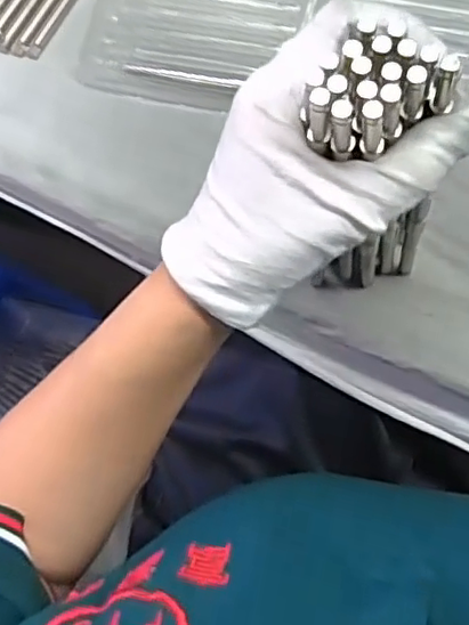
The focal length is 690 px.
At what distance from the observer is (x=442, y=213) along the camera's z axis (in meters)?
0.403

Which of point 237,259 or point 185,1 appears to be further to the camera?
point 185,1

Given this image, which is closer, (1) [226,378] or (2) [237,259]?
(2) [237,259]

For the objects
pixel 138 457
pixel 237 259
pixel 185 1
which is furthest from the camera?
pixel 185 1

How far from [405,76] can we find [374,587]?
17.0cm

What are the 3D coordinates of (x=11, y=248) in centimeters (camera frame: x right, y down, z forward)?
(-35.0, -10.7, 110.4)

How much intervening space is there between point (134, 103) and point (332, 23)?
9.87 inches

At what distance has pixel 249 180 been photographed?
23.1cm

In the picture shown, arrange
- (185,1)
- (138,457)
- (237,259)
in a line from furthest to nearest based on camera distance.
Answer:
(185,1) → (138,457) → (237,259)

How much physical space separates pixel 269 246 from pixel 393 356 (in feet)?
0.588

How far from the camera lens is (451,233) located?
0.399 metres

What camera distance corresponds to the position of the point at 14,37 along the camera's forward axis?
0.450 meters

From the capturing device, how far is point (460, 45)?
0.430 meters

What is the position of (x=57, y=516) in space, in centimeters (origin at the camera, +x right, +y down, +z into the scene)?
(-7.6, 8.6, 32.1)

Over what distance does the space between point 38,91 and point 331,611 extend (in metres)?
0.357

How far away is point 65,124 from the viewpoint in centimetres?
43.8

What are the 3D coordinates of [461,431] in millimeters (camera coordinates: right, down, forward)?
(135, 69, 415)

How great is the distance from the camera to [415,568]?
257 millimetres

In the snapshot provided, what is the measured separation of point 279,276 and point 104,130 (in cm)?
24.2

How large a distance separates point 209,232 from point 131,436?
0.110 meters

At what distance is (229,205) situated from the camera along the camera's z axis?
0.784 ft

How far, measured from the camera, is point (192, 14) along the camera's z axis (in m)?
0.450
